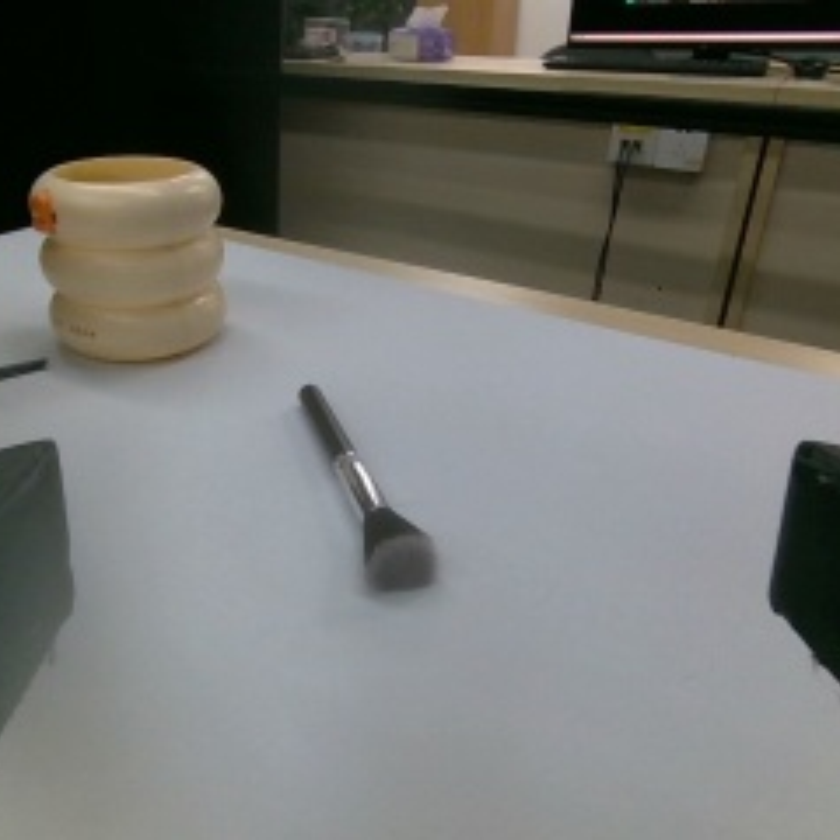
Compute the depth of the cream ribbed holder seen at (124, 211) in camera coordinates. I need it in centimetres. 38.5
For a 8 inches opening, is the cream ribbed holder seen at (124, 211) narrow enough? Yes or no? Yes
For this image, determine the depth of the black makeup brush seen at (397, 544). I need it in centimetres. 26.0
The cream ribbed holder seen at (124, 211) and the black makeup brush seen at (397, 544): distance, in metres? 0.234
